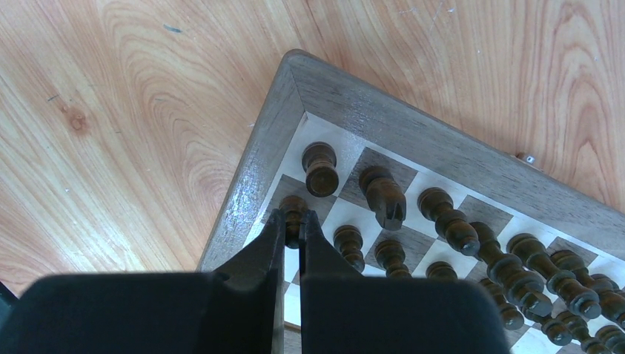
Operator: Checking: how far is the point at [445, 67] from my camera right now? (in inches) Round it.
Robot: 7 in.
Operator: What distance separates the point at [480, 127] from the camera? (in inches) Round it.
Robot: 7 in.
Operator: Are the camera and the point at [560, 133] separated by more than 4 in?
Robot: Yes.
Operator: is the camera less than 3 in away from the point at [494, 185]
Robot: No.
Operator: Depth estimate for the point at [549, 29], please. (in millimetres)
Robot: 159 mm.
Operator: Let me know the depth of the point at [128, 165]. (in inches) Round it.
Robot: 7 in.
